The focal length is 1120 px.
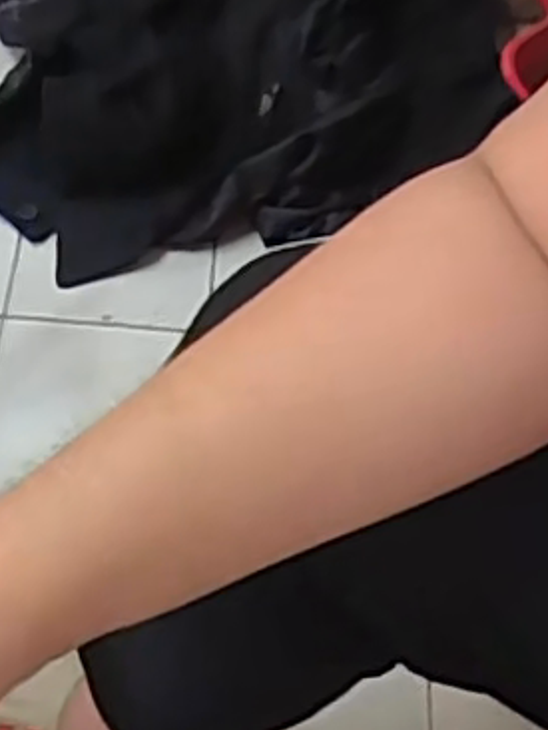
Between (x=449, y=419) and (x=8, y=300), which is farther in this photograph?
(x=8, y=300)

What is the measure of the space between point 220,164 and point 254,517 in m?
0.82

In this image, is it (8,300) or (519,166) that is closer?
(519,166)

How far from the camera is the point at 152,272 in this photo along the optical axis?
44.77 inches

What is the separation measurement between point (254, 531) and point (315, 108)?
0.86 meters

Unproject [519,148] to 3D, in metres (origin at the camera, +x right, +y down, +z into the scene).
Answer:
(0.085, -0.076, 0.386)

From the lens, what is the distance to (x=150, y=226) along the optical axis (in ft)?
3.75

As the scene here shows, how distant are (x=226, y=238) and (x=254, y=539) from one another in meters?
0.81

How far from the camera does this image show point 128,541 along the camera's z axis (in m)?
0.34

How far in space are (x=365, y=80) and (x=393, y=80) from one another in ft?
0.10

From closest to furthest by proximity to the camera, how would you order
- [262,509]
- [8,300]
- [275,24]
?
1. [262,509]
2. [8,300]
3. [275,24]

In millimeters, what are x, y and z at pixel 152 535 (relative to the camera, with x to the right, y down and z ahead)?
(-37, 50, 348)

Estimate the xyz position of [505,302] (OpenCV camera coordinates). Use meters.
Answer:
(0.075, -0.021, 0.369)

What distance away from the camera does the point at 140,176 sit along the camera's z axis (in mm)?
1138

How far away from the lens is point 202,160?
1.14 meters

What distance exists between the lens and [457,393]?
14.65 inches

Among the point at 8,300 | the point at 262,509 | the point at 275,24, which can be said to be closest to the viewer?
the point at 262,509

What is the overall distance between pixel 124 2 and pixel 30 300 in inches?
16.07

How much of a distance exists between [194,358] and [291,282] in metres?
0.05

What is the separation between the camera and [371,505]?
384mm

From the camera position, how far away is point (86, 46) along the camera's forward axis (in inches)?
45.83

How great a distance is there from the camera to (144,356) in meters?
1.08

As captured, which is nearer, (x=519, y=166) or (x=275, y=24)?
(x=519, y=166)
